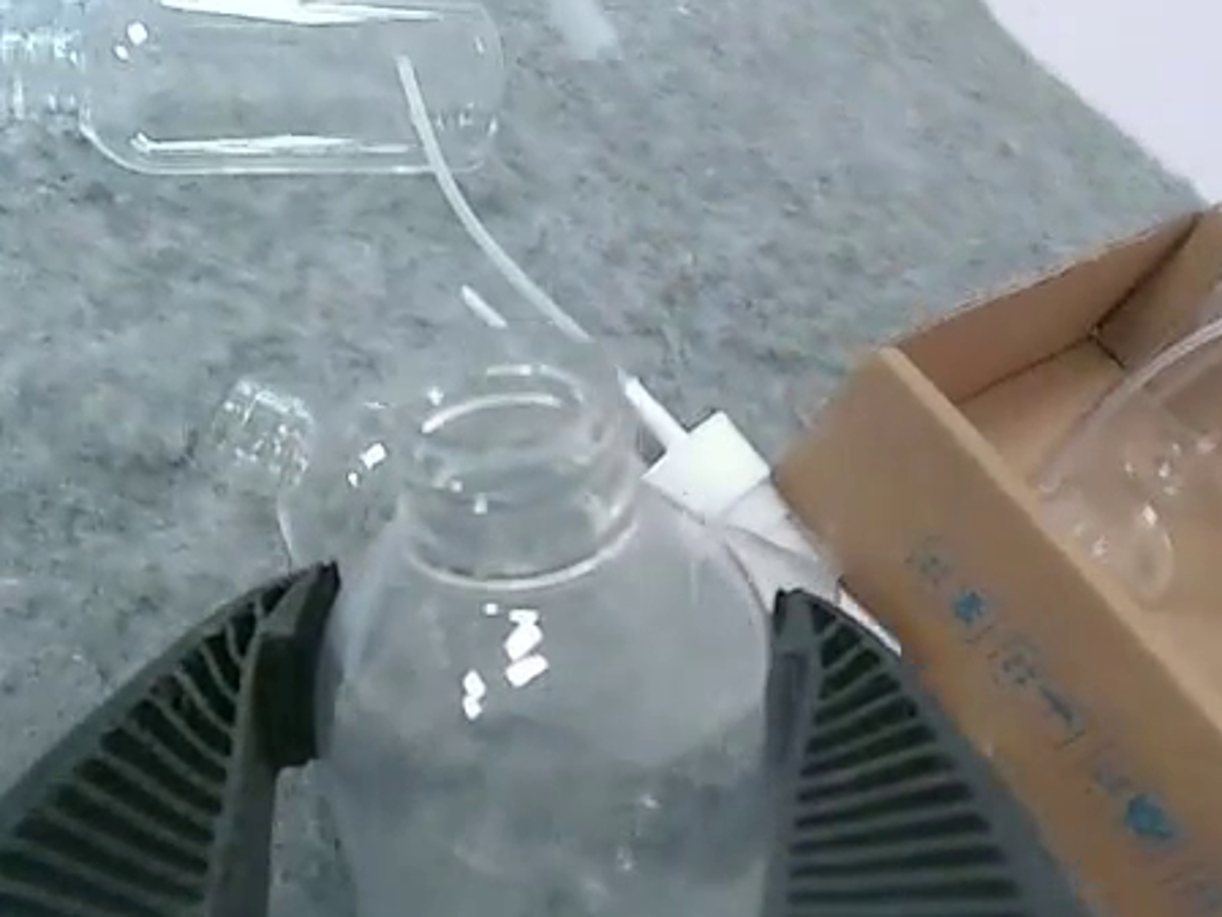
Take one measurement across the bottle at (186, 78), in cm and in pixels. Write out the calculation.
True size ≈ 13.3 cm
Edge pixels: (1, 78), (502, 78)
Apparent size = 502 - 1 = 501 px
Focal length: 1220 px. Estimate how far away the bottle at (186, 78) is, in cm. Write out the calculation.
Depth = focal length × true size / apparent size = 1220 × 13.3 / 501 = 32.4 cm
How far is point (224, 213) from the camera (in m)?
0.283
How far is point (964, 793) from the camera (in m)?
0.091
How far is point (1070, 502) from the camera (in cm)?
30.1
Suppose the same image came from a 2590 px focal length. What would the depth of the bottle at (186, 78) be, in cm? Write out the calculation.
Depth = focal length × true size / apparent size = 2590 × 13.3 / 501 = 68.8 cm
